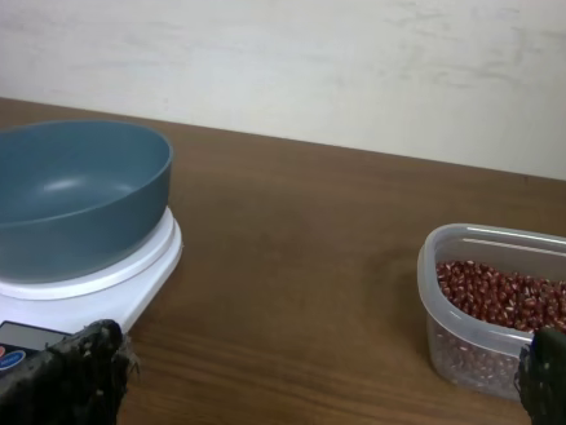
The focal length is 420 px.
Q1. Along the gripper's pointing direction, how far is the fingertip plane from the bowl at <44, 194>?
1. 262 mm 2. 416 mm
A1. 1

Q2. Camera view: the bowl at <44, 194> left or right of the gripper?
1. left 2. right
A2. 1

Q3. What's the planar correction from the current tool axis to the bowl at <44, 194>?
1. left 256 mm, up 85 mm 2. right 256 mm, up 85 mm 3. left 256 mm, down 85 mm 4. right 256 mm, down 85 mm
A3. 3

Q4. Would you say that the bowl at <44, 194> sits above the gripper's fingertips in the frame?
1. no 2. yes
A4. 2

